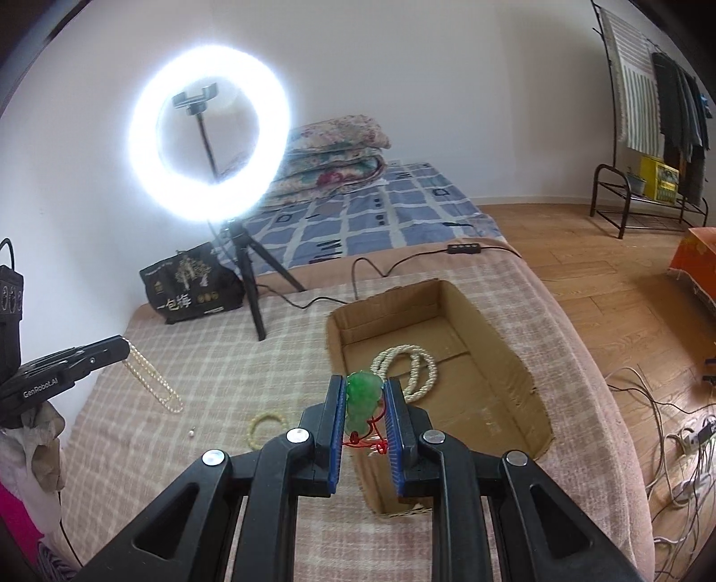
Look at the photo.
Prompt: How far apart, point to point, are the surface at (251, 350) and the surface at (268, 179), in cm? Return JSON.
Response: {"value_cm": 26.4}

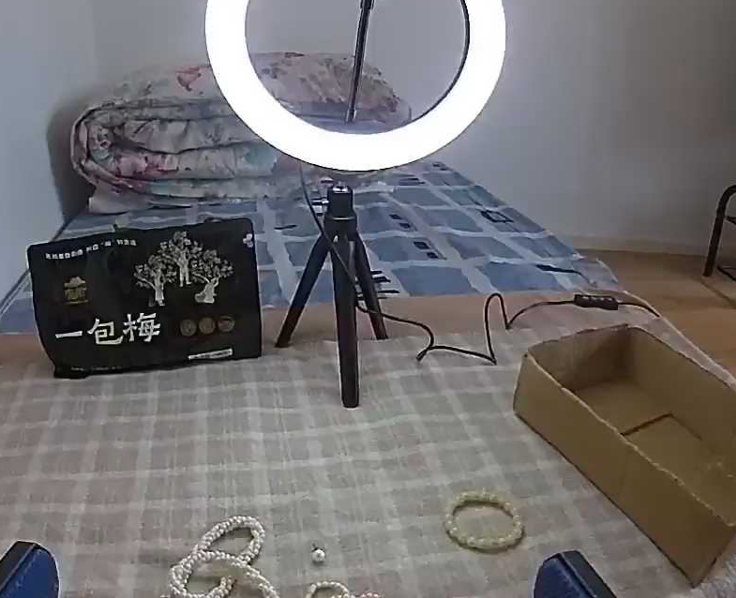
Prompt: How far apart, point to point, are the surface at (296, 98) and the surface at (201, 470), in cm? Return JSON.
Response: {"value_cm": 92.1}

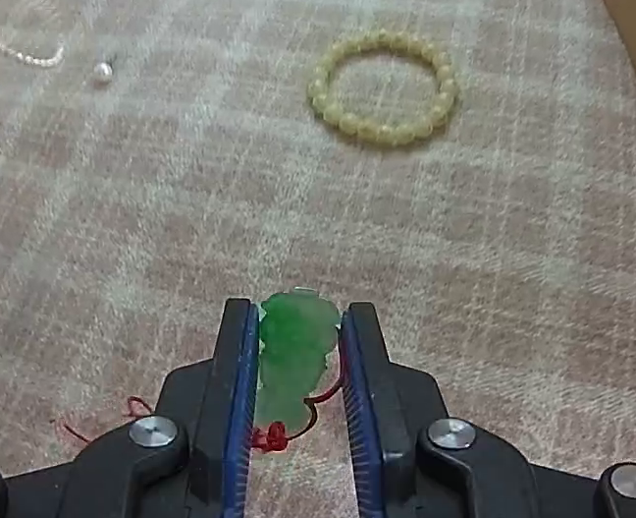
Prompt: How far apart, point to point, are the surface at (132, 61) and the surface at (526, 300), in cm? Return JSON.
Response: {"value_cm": 19.6}

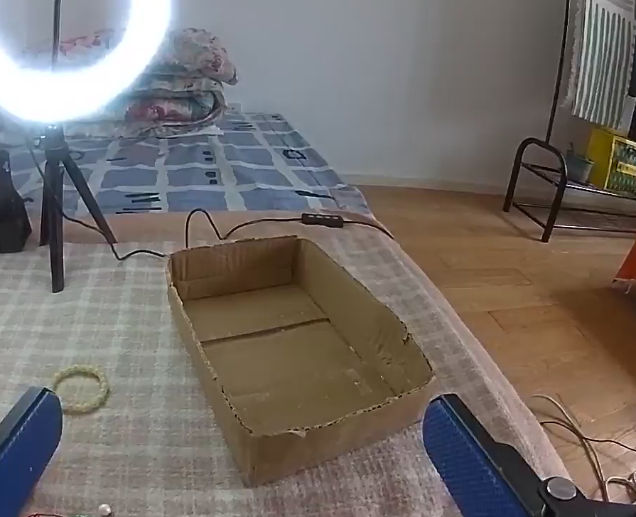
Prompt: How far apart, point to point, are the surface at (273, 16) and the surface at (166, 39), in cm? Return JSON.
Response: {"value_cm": 64.7}

